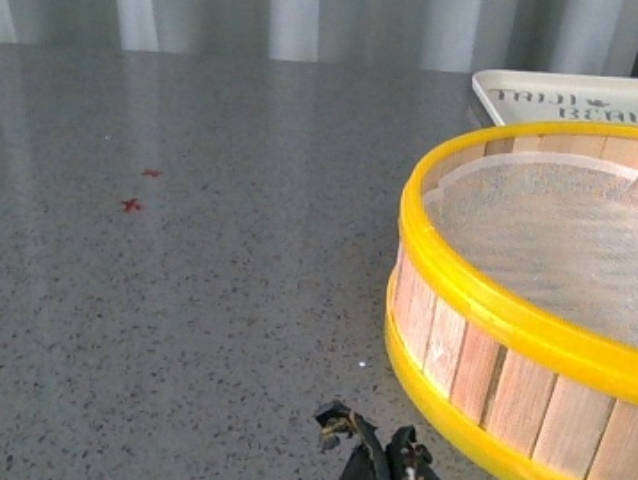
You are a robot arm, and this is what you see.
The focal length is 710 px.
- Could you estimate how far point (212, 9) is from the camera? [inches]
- 28.0 inches
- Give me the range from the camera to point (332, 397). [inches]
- 10.7 inches
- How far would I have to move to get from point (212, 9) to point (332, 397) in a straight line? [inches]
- 20.9 inches
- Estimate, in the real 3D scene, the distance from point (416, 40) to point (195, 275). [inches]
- 18.1 inches
